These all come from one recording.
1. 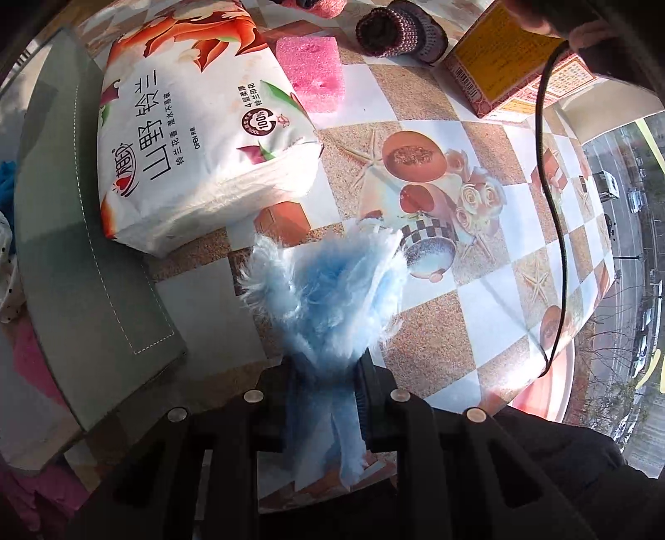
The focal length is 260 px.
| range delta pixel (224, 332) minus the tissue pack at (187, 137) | 0.07 meters. |
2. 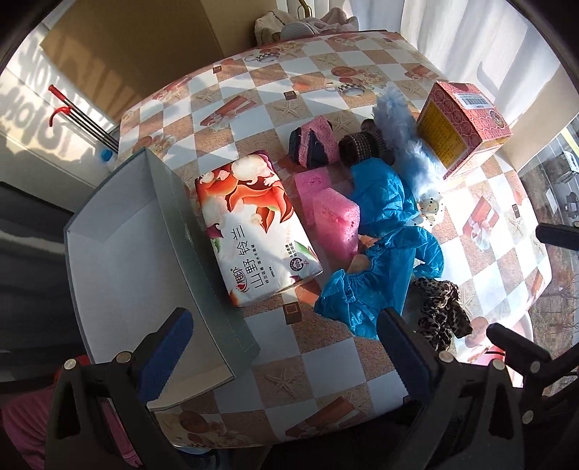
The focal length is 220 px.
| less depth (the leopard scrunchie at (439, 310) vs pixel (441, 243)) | The leopard scrunchie at (439, 310). |
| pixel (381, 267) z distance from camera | 0.18 meters. |
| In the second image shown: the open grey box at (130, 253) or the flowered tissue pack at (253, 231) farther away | The open grey box. |
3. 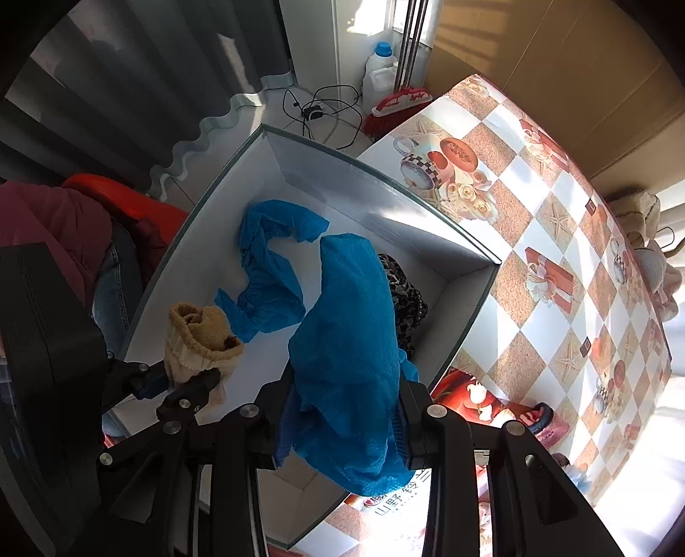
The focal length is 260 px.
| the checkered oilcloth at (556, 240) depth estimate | 0.25 meters. |
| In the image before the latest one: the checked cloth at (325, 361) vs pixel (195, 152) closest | The checked cloth at (325, 361). |
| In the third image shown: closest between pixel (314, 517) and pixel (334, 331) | Pixel (334, 331). |
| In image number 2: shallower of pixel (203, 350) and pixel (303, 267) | Pixel (303, 267). |
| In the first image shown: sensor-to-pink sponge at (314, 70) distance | 0.12 meters. |
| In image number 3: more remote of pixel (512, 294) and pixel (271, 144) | Pixel (512, 294). |
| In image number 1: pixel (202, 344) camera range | 0.13 meters. |
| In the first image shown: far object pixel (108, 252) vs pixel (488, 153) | Pixel (488, 153). |
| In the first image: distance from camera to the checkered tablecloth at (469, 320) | 0.16 meters. |
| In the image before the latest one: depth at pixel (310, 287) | 0.23 meters. |
